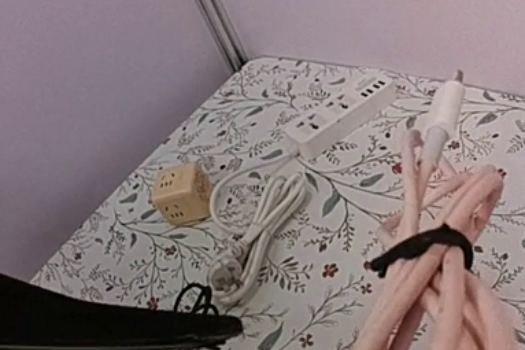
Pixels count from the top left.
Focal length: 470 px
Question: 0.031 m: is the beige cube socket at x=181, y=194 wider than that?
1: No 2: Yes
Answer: 2

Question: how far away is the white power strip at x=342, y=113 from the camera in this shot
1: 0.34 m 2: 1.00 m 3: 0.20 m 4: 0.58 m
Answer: 4

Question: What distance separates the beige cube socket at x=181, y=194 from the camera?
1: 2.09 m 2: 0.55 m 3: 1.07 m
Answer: 2

